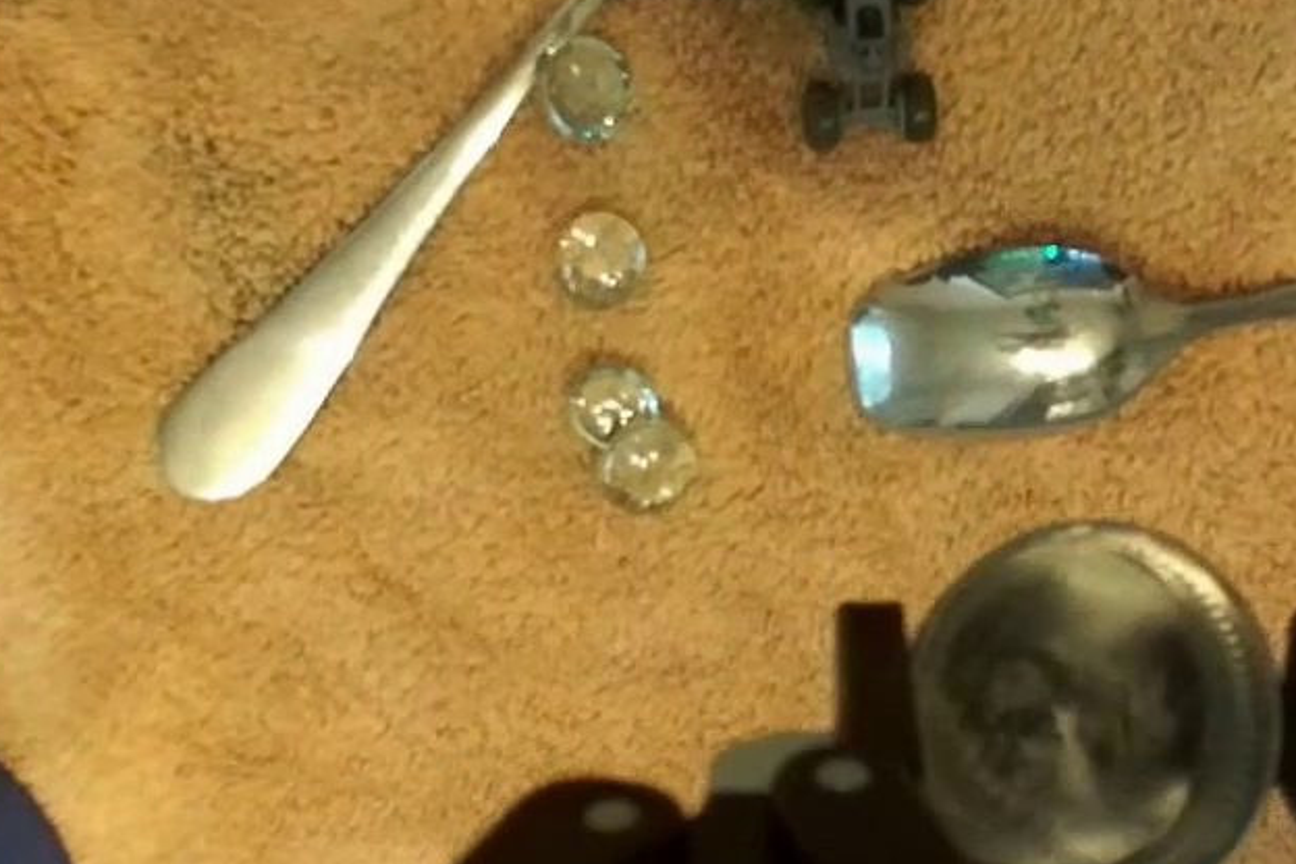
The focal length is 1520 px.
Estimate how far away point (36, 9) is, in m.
0.280
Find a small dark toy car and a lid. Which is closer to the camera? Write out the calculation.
Small dark toy car: at (869, 38), depth ≈ 28.2 cm
Lid: at (1093, 719), depth ≈ 18.1 cm
Compare the depths: 18.1 < 28.2
Answer: lid
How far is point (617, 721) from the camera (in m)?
0.325
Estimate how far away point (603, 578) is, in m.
0.316
